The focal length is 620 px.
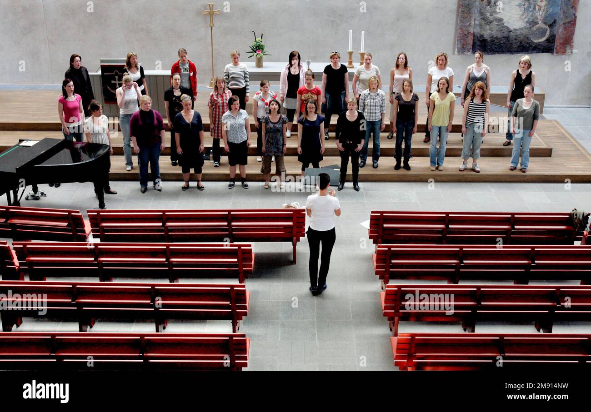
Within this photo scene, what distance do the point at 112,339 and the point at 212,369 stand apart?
91 cm

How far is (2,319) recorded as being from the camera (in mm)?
6156

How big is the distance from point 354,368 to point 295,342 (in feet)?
2.24

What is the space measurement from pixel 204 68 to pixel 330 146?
16.6 feet

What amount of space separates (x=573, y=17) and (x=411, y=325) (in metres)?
10.7

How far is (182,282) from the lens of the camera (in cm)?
733

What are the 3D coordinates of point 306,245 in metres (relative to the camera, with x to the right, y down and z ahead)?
(0.14, 0.52, 8.17)

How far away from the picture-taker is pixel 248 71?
1142 centimetres

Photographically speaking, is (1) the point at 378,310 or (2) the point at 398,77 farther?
(2) the point at 398,77

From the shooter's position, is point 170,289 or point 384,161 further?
point 384,161

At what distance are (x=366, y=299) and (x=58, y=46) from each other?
1111 cm

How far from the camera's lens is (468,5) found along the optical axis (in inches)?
551

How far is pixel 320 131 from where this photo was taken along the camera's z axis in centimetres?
942

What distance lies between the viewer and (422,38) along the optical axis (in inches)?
567

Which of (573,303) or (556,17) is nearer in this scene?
(573,303)

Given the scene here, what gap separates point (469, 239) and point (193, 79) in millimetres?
5855

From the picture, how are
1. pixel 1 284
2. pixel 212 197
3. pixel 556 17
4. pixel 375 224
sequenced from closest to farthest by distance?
pixel 1 284 → pixel 375 224 → pixel 212 197 → pixel 556 17

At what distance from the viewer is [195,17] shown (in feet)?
46.8

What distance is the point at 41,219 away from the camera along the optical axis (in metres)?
7.59

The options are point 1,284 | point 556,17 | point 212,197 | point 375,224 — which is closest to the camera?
point 1,284

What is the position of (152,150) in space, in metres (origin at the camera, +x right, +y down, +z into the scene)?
(-2.19, -0.85, 9.51)

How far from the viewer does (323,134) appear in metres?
9.32

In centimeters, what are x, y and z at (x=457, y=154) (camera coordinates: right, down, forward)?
(293, -94, 1119)
